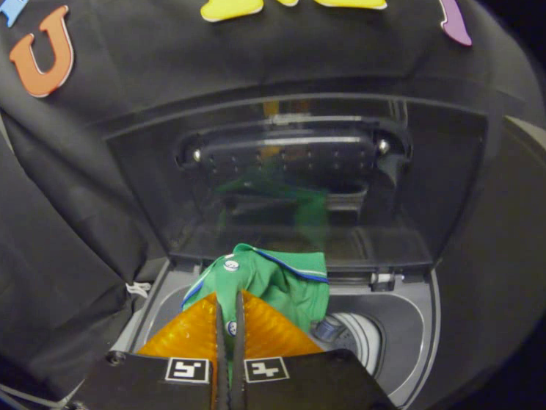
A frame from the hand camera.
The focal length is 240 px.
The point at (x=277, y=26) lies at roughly 310 mm from the camera.
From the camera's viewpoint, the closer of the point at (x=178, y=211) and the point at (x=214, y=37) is the point at (x=178, y=211).
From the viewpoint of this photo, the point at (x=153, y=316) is 250 mm away.
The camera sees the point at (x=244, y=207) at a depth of 230 mm.
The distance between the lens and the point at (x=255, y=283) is 150 mm.
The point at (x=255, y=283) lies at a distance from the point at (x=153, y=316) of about 205 mm.
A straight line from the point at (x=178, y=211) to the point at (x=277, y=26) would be 410 mm long.
